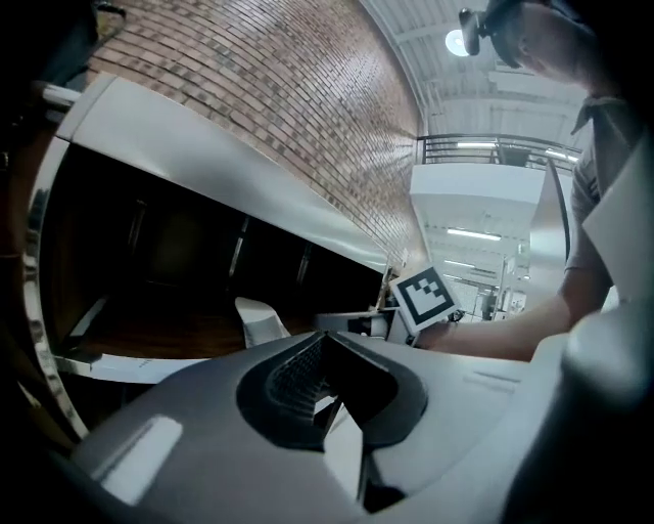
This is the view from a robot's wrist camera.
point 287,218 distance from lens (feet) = 0.7
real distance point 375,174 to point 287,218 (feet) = 5.0
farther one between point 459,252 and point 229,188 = point 459,252
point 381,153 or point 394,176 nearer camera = point 381,153
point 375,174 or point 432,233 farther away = point 432,233
